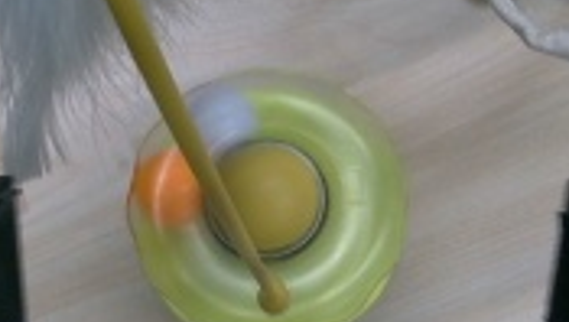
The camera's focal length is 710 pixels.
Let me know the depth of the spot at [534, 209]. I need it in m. Roughly 0.278 metres from the viewpoint.
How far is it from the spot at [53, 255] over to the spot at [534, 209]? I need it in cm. It comes to 18.4 centimetres.
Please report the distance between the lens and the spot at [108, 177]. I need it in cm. I'd say 26.8 centimetres.
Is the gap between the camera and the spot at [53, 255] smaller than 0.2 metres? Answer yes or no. no
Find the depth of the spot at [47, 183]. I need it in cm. The spot at [47, 183] sits about 26.5 centimetres away.
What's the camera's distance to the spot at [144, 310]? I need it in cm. 25.9 centimetres.
